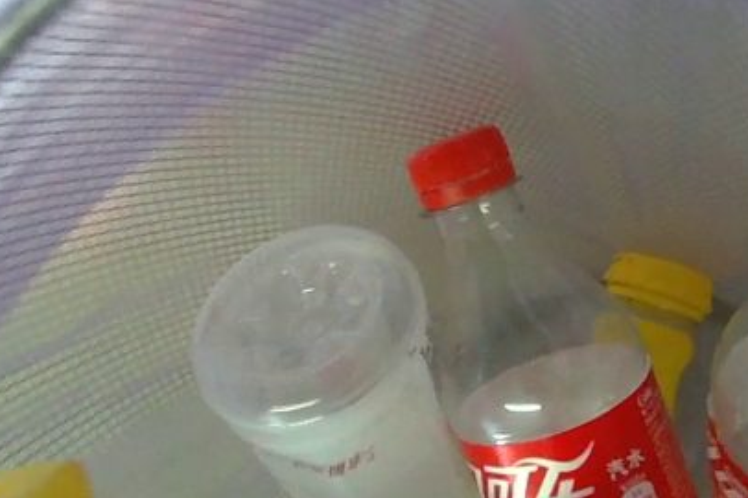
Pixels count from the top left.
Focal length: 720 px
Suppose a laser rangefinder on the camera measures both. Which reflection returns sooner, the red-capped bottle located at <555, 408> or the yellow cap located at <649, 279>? the red-capped bottle
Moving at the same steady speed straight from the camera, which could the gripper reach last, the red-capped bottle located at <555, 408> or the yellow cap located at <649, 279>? the yellow cap
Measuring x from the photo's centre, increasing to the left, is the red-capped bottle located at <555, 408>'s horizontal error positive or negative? negative
